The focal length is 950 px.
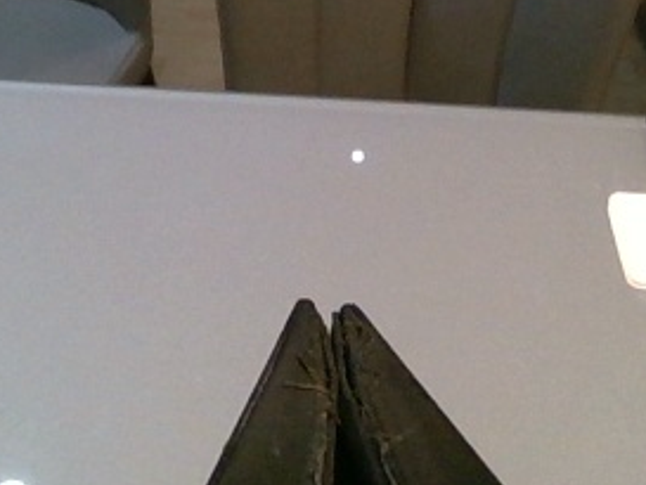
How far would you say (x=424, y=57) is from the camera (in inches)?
42.12

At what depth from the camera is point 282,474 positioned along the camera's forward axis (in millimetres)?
77

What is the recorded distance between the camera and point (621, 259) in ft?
2.17

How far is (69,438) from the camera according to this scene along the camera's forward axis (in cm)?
52.3

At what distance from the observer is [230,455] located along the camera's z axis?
0.256 ft

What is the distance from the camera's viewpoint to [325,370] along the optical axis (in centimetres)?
8.9

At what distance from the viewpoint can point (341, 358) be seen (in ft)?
0.30
